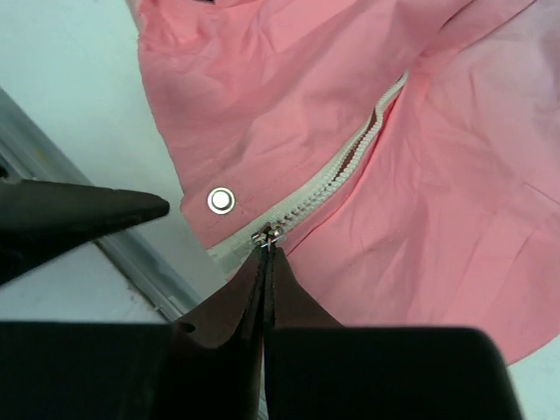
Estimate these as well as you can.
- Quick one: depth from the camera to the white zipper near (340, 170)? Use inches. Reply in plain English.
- The white zipper near (340, 170) sits about 6.7 in away.
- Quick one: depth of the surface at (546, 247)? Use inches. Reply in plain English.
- The surface at (546, 247) sits about 12.2 in away.
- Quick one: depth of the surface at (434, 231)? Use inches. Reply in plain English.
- The surface at (434, 231) sits about 12.5 in away.
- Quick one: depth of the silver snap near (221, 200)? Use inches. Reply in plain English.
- The silver snap near (221, 200) sits about 5.9 in away.
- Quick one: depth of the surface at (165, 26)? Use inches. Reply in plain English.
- The surface at (165, 26) sits about 12.6 in away.
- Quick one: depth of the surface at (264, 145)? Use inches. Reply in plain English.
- The surface at (264, 145) sits about 6.2 in away.
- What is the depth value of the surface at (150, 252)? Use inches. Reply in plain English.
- The surface at (150, 252) sits about 15.1 in away.
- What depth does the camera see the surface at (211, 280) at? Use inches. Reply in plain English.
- That's 14.7 in.
